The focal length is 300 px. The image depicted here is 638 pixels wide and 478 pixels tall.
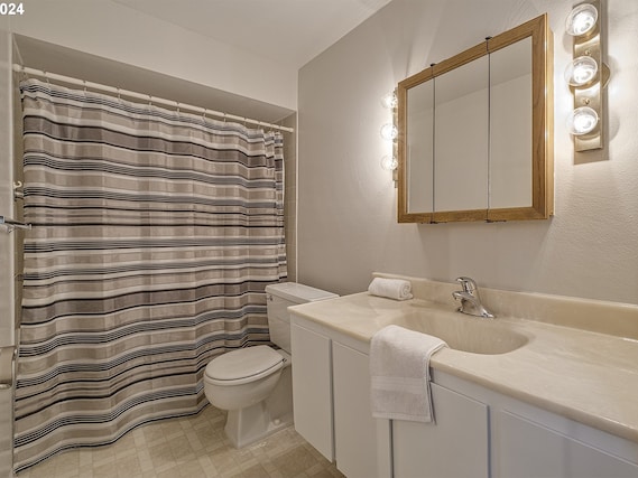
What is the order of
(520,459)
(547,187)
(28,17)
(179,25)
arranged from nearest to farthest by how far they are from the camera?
1. (520,459)
2. (547,187)
3. (28,17)
4. (179,25)

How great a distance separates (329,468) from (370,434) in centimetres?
68

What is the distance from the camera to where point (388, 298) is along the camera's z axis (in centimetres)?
143

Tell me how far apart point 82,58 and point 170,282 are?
1.30 meters

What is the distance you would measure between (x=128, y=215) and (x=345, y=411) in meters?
1.57

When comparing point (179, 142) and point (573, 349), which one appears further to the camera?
point (179, 142)

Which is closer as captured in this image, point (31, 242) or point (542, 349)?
point (542, 349)

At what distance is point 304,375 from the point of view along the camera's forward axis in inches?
50.6

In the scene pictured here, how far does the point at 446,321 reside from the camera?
1174 mm

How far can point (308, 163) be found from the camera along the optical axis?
86.0 inches

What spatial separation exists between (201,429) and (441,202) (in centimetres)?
187

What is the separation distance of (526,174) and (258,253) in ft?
5.53

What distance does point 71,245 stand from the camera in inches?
64.1

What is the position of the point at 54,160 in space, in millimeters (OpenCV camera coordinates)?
(-1345, -401, 1579)

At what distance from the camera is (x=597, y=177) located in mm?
919

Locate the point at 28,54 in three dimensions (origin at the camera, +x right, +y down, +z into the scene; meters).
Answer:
(-1.51, -0.96, 1.62)

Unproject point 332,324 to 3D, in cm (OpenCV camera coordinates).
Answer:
(5, 32, 111)

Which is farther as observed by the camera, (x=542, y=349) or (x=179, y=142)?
(x=179, y=142)

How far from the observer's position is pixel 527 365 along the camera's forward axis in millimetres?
716

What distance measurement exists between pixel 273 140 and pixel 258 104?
267mm

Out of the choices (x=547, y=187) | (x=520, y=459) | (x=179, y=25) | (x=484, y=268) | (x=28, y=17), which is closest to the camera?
(x=520, y=459)

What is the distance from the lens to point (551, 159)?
39.5 inches

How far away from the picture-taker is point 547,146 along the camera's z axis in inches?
39.1
